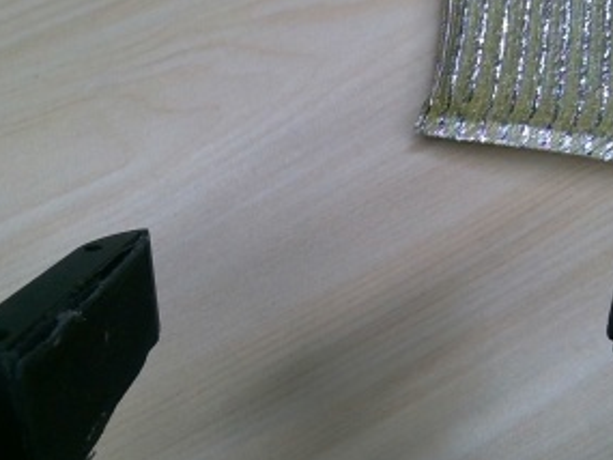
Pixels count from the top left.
Query: Is it more than 80 mm from the camera to the sponge located at column 577, row 54? True or false?
Result: True.
Query: Measure how far point column 289, row 207 and point column 16, row 78 are from each other. No need to be exact. Reply in plain English.
Result: About 107 mm apart.
Query: How far is point column 16, row 78 from me, looking through this camera? No need to be exact. Reply in plain English.
Result: About 168 mm.
Query: Is point column 532, row 450 at a shallower depth than point column 519, row 41? True or false?
Result: True.
